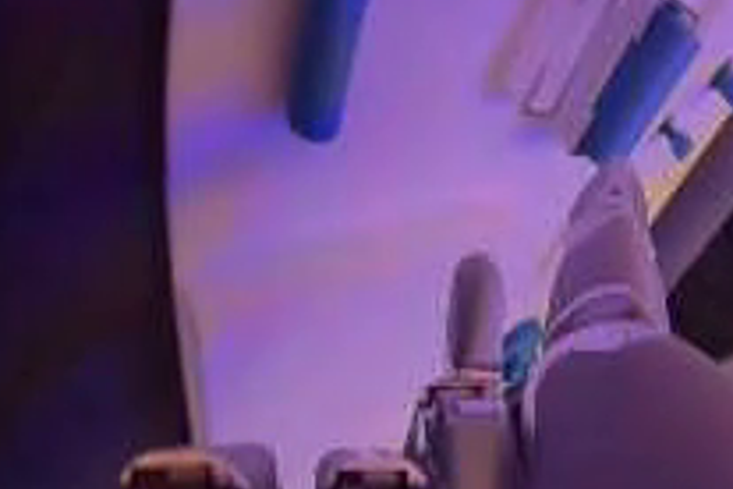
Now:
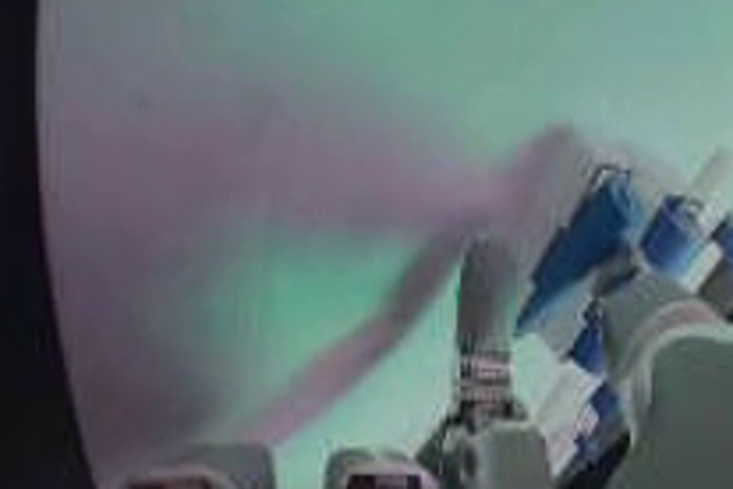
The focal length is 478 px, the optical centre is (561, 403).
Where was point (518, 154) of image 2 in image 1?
out of view
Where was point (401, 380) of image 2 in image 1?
[438, 144]
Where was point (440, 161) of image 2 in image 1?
out of view
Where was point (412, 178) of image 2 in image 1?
out of view
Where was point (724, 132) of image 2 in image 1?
out of view
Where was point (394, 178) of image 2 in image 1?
out of view
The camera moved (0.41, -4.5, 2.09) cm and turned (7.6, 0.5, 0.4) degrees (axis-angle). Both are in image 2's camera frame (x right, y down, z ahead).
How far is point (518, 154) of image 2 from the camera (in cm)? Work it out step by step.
Same point in image 1: out of view, so can't triangulate
Depth ≈ 10.8 cm
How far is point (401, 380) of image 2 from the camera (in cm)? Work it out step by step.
Same point in image 1: (438, 144)
Lens distortion: too large to triangulate
Depth ≈ 13.9 cm
